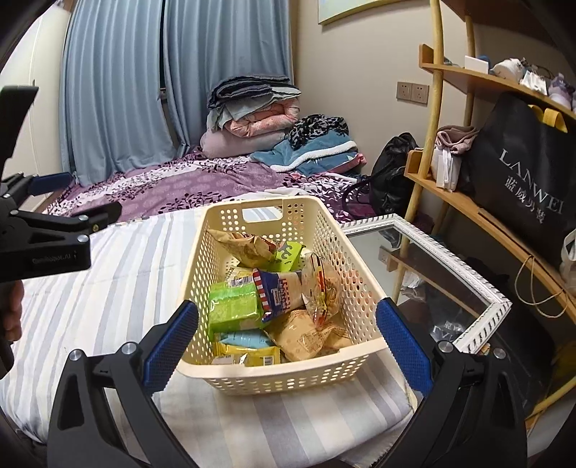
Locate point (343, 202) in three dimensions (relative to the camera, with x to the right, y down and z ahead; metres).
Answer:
(0.209, -0.131, 0.801)

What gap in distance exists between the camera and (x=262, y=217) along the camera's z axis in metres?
0.392

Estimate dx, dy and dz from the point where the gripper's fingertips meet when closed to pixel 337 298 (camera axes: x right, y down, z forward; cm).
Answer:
(5.3, 2.9, 10.2)

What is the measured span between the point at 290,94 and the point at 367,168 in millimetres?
638

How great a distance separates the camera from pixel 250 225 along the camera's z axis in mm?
380

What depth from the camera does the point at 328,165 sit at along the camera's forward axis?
107.4cm

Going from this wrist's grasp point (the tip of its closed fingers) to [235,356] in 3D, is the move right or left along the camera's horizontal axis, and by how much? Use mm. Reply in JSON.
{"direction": "left", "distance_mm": 49}

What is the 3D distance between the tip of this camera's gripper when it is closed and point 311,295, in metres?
0.114

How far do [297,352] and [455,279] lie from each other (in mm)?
376

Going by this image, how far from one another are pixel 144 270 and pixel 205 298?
220 mm

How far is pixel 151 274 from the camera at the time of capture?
0.356 metres

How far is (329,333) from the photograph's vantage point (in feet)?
0.727

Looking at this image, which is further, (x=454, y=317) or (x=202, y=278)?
(x=454, y=317)

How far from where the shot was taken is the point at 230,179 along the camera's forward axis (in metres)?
1.010

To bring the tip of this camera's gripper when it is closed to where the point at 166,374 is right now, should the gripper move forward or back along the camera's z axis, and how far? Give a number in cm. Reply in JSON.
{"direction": "back", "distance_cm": 6.3}

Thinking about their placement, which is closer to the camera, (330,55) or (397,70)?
(397,70)

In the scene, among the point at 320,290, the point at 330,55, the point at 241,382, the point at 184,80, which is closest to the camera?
the point at 241,382

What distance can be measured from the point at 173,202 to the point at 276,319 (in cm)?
77.5

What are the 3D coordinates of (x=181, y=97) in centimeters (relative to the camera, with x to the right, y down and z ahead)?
(-72.0, -95.8, 117.1)

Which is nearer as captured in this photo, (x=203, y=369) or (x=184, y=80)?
(x=203, y=369)

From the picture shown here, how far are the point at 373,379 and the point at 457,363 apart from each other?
199 millimetres

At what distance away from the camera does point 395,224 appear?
0.538 m

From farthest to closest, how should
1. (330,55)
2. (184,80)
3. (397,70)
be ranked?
(184,80), (330,55), (397,70)

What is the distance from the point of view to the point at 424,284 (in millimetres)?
354

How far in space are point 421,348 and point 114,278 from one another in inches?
19.05

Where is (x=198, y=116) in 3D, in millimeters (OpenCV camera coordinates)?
(-646, -885, 1352)

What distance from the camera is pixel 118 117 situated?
3.371ft
